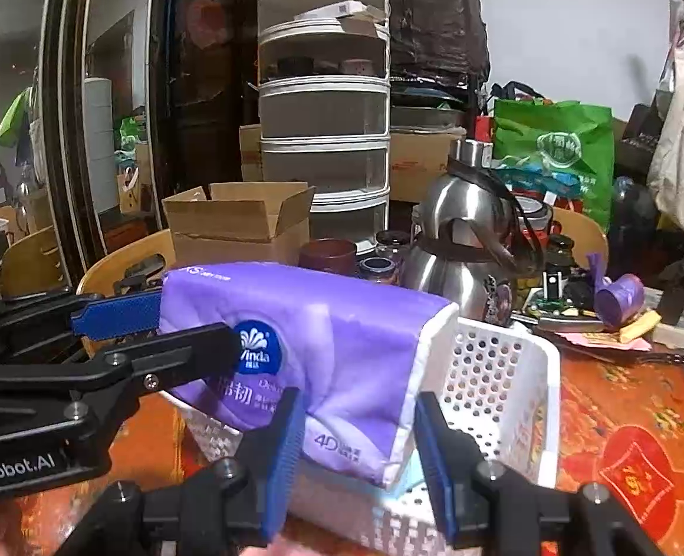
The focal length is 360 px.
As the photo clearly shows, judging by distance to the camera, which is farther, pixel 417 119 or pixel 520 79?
pixel 520 79

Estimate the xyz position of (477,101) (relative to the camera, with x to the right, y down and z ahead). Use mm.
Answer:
(367, -494, 871)

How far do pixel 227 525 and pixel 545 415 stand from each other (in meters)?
0.233

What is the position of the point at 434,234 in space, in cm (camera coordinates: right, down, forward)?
(11.1, -5.4, 43.0)

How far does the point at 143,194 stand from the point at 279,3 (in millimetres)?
1410

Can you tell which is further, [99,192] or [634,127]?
[99,192]

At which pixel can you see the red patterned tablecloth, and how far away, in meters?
(650, 454), 0.267 meters

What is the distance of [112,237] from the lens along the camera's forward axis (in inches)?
44.27

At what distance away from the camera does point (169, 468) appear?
30.9 centimetres

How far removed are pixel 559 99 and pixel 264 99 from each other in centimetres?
106.5

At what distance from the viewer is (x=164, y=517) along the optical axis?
58 mm

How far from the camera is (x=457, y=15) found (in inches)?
30.07

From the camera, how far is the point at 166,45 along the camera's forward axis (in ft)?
2.488

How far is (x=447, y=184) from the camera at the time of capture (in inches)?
16.42

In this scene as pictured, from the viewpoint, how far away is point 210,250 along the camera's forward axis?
0.530 metres

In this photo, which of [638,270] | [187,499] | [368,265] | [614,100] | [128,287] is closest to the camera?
[187,499]

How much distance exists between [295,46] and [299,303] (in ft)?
1.917

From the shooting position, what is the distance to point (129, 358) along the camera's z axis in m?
0.094
